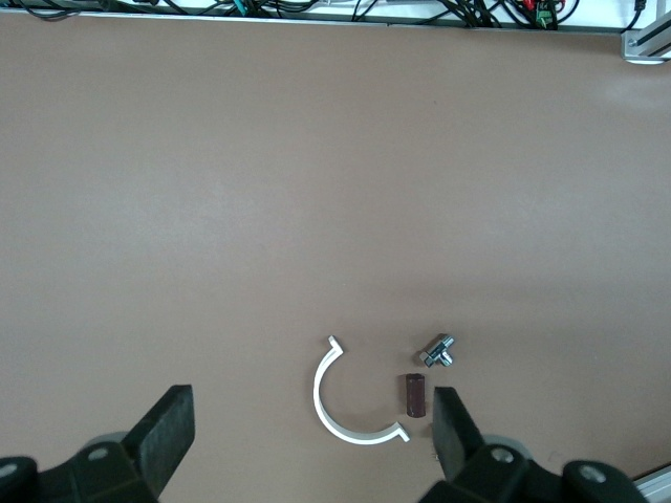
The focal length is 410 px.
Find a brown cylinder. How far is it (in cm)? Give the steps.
Position in the image: (415, 406)
Endpoints: (414, 374), (416, 417)
Apparent span = sqrt((416 - 414)^2 + (417 - 374)^2) = 43 px
Real span ≈ 6.6 cm
Depth = focal length * real span / apparent span = 410 * 6.6 / 43 = 62.9 cm
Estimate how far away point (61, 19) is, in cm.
61.4
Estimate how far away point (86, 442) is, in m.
0.63
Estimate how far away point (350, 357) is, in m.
0.64
